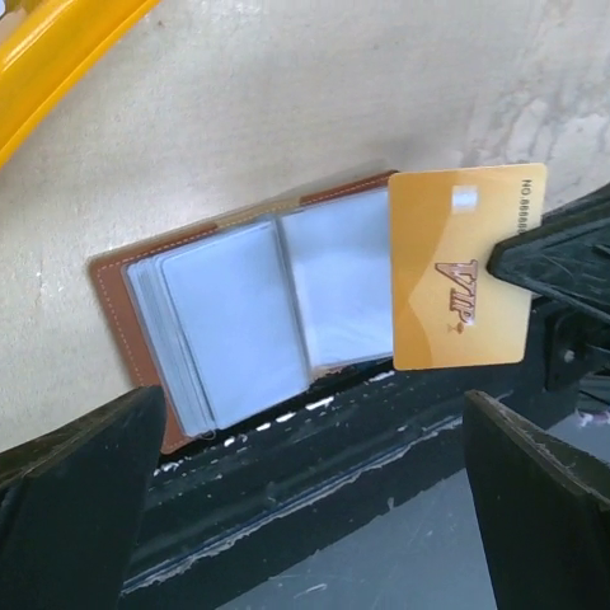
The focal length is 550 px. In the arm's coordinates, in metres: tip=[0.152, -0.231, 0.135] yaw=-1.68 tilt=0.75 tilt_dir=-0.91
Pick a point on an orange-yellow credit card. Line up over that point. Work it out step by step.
Orange-yellow credit card: pixel (460, 209)
Going straight down, the gripper lands at: (172, 288)
Gap right in the image ≈ 0.073 m
Gap up in the image ≈ 0.042 m
Image right, in the arm's axes = (cos(yaw), sin(yaw)) = (cos(-1.68), sin(-1.68)) = (-0.109, -0.994)
Image up, in the arm's axes = (-sin(yaw), cos(yaw)) = (0.994, -0.109)
Move = gap right × image right + gap up × image up = 0.073 × (-0.109, -0.994) + 0.042 × (0.994, -0.109) = (0.034, -0.077) m
Target = tip + move = (0.152, -0.231) + (0.034, -0.077) = (0.186, -0.308) m
Distance to move = √(0.034² + (-0.077)²) = 0.084 m
Lined up before the move (within 0.02 m)? 0.084 ≥ 0.02, so no
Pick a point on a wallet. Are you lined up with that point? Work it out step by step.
Wallet: pixel (154, 266)
Going straight down, the gripper lands at: (172, 288)
Gap right in the image ≈ -0.006 m
Gap up in the image ≈ 0.011 m
Image right, in the arm's axes = (cos(yaw), sin(yaw)) = (cos(-1.68), sin(-1.68)) = (-0.109, -0.994)
Image up, in the arm's axes = (-sin(yaw), cos(yaw)) = (0.994, -0.109)
Move = gap right × image right + gap up × image up = -0.006 × (-0.109, -0.994) + 0.011 × (0.994, -0.109) = (0.012, 0.005) m
Target = tip + move = (0.152, -0.231) + (0.012, 0.005) = (0.164, -0.226) m
Distance to move = √(0.012² + 0.005²) = 0.013 m
Lined up (within 0.02 m)? 0.013 < 0.02, so yes
